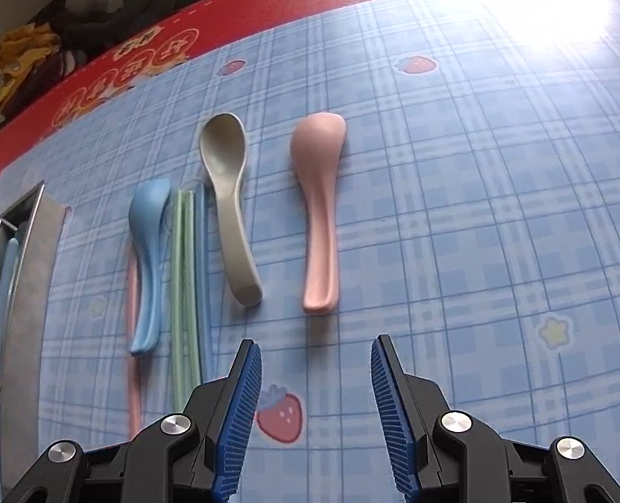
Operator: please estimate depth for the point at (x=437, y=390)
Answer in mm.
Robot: 89 mm
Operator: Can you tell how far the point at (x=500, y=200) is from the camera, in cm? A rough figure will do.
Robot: 18 cm
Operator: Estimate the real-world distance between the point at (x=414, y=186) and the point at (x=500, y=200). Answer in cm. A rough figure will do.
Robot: 5 cm
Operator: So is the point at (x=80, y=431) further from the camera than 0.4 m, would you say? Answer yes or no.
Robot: no
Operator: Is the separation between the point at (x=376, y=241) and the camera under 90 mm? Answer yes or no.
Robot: no
